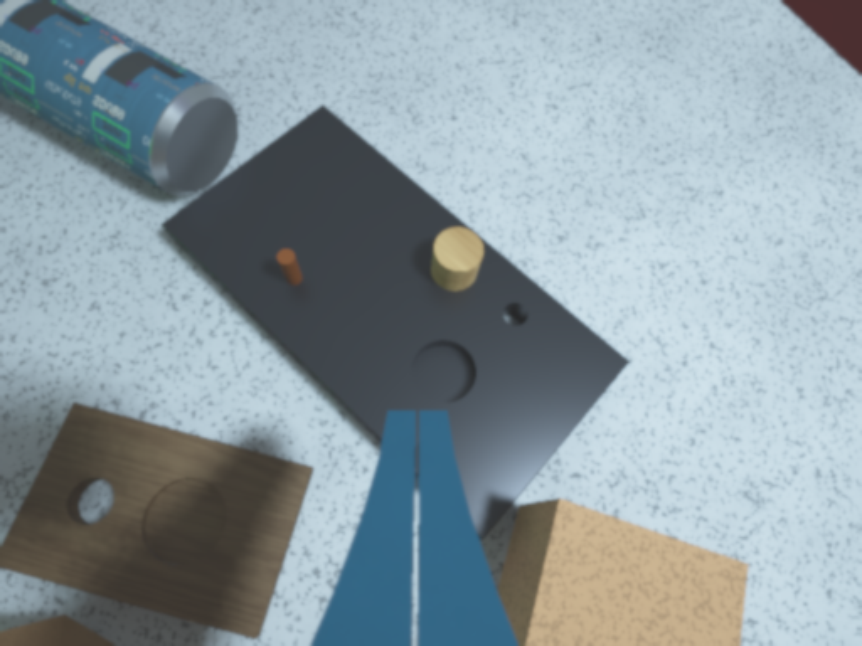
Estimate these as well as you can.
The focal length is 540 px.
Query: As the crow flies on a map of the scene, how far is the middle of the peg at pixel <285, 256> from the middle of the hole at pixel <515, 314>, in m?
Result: roughly 0.098 metres
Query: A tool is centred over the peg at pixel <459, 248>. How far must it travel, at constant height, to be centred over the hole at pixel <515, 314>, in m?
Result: roughly 0.034 metres
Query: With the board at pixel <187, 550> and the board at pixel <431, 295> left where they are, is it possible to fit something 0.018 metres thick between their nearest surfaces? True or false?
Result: true
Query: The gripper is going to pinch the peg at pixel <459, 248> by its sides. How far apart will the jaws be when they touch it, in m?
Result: roughly 0.021 metres
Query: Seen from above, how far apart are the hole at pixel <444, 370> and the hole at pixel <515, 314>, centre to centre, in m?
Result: roughly 0.041 metres
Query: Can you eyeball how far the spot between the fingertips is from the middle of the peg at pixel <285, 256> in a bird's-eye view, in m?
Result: roughly 0.096 metres
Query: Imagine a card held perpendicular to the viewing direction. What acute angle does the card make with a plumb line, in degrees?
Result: roughly 69 deg
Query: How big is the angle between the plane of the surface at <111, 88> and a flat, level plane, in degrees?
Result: roughly 20 deg
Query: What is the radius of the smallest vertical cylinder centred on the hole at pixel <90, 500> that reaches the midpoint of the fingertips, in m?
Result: roughly 0.120 metres
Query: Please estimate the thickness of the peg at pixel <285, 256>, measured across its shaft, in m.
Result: roughly 0.007 metres
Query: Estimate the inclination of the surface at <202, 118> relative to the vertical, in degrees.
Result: roughly 0 deg
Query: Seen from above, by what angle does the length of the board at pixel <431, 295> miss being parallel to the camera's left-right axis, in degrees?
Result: roughly 43 deg
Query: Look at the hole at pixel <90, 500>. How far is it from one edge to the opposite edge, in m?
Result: roughly 0.017 metres
